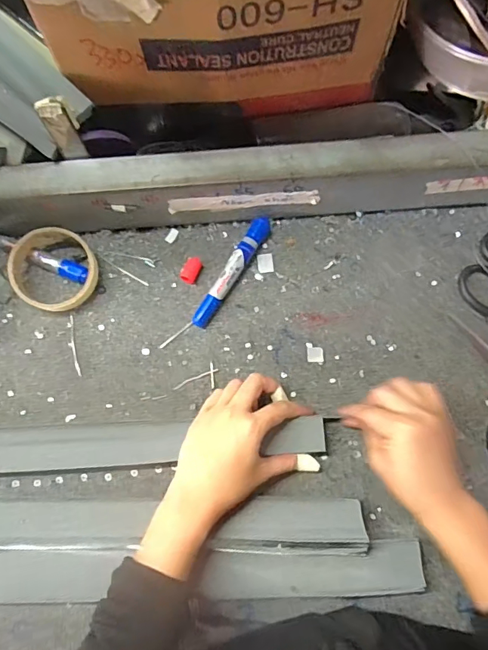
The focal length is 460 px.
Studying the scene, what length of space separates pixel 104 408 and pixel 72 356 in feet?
0.219

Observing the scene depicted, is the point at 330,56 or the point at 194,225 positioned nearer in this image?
the point at 330,56

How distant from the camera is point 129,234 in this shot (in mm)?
520

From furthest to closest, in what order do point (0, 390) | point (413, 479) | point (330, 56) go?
point (0, 390) > point (330, 56) > point (413, 479)

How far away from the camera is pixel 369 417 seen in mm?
414

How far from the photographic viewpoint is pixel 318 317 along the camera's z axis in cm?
48.9

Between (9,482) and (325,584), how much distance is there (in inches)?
12.45

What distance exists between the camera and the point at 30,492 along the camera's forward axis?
0.445 metres

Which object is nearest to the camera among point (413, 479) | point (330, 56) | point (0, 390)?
point (413, 479)

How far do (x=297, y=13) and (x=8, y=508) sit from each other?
50.6 cm

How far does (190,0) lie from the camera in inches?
13.84

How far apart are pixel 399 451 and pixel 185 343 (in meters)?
0.234

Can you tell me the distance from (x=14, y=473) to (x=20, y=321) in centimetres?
15.7

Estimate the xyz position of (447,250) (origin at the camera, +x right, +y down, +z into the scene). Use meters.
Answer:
(0.222, -0.081, 0.499)

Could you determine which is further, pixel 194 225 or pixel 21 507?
pixel 194 225

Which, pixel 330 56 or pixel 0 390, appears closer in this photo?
pixel 330 56

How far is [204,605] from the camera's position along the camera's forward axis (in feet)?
1.357

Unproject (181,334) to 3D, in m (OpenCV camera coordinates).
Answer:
(-0.067, 0.010, 0.490)

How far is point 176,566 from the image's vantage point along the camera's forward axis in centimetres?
35.6

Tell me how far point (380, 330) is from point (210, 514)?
9.86 inches

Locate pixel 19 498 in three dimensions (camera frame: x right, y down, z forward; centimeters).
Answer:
(-21.4, 16.6, 43.9)

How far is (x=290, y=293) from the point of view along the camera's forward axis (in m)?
0.497

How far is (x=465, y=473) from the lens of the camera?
0.442 metres
